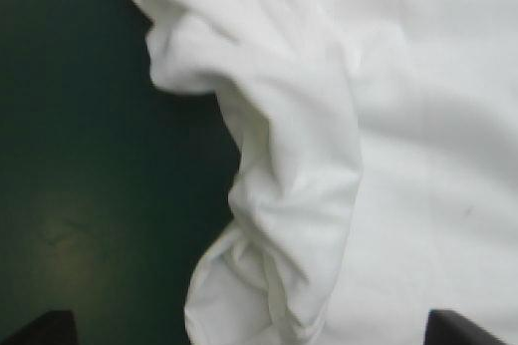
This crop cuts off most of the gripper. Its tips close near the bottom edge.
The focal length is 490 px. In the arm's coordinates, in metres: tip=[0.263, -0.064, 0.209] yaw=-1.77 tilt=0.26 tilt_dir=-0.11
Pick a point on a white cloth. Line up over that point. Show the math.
White cloth: pixel (399, 129)
Going straight down, the gripper lands at: (257, 250)
Offset right in the image: about 0.073 m
Offset up in the image: about 0.058 m
Image right, in the arm's axes = (cos(yaw), sin(yaw)) = (cos(-1.77), sin(-1.77)) = (-0.198, -0.980)
Image up, in the arm's axes = (-sin(yaw), cos(yaw)) = (0.980, -0.198)
Move = offset right * image right + offset up * image up = 0.073 * (-0.198, -0.980) + 0.058 * (0.980, -0.198) = (0.042, -0.083) m
New position = tip + move = (0.263, -0.064) + (0.042, -0.083) = (0.305, -0.147) m
Distance to move = sqrt(0.042^2 + (-0.083)^2) = 0.093 m
Lined up before moving (within 0.02 m)? 0.093 >= 0.02, so no
